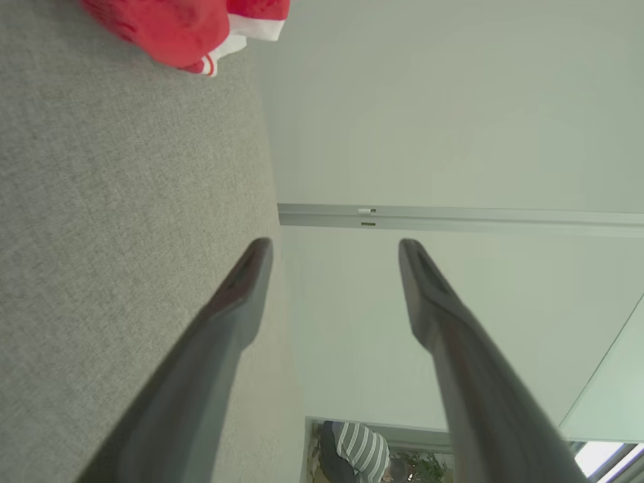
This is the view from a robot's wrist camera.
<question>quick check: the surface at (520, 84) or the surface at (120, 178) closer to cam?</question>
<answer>the surface at (120, 178)</answer>
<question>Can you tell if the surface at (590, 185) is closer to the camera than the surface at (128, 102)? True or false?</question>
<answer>false</answer>
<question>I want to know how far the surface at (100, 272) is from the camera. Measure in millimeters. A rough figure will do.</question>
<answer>143 mm</answer>
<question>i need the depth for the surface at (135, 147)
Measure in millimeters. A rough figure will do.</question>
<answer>158 mm</answer>
